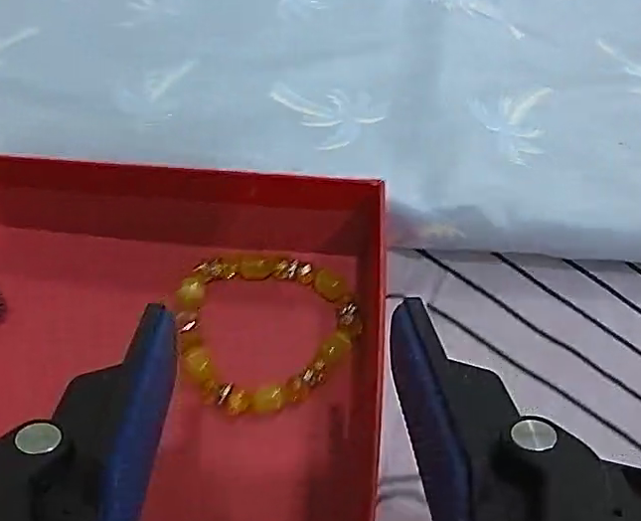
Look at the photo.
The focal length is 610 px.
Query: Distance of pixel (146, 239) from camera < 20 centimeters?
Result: No
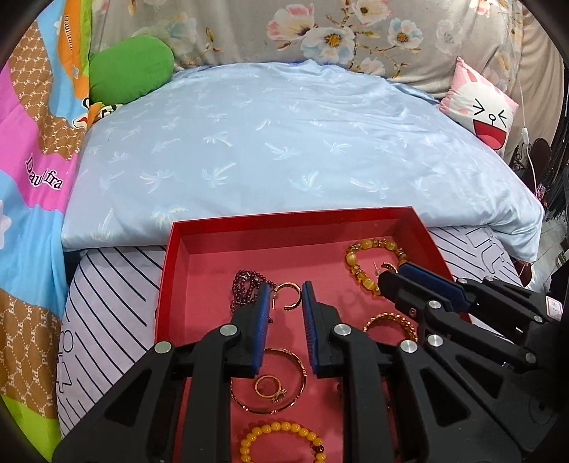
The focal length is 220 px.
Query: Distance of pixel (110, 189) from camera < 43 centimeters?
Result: Yes
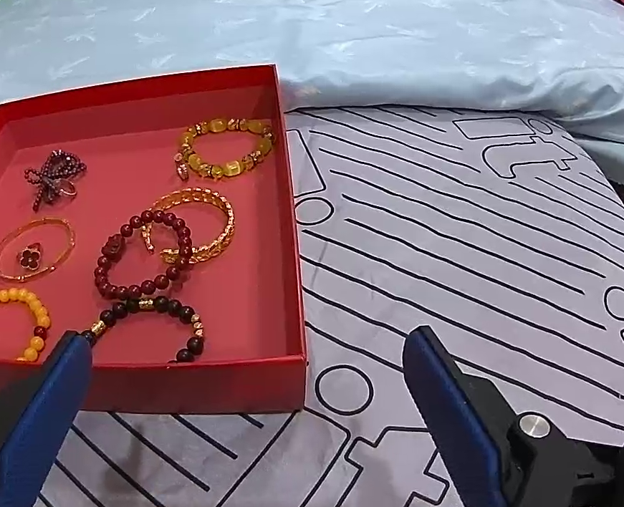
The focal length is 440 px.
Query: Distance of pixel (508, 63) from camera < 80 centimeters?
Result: Yes
